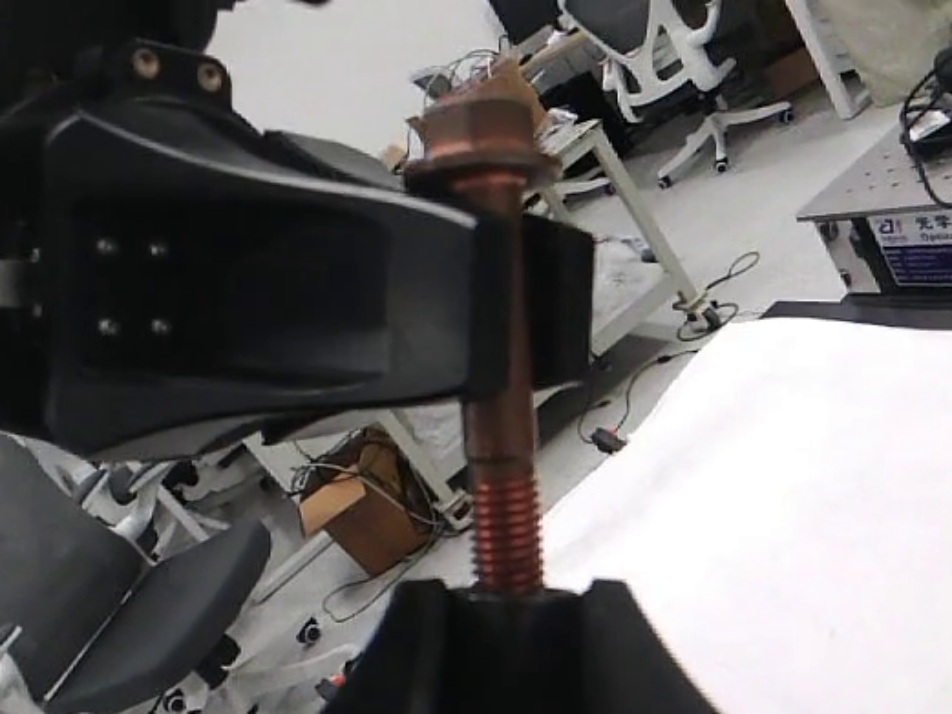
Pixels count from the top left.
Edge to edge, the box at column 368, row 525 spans 0.25 m.
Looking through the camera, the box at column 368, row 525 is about 2.23 m away.
